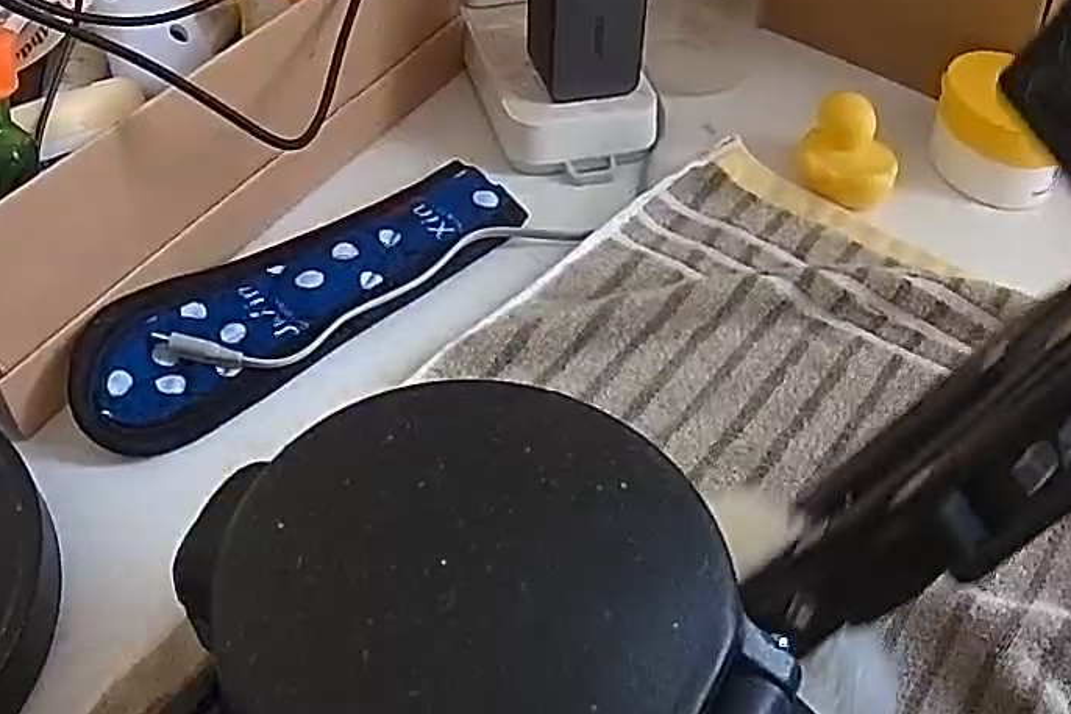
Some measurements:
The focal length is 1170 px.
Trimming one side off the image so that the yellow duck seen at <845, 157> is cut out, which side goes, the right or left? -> right
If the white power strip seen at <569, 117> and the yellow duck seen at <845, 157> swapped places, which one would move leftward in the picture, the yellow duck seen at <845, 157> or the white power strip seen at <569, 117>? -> the yellow duck
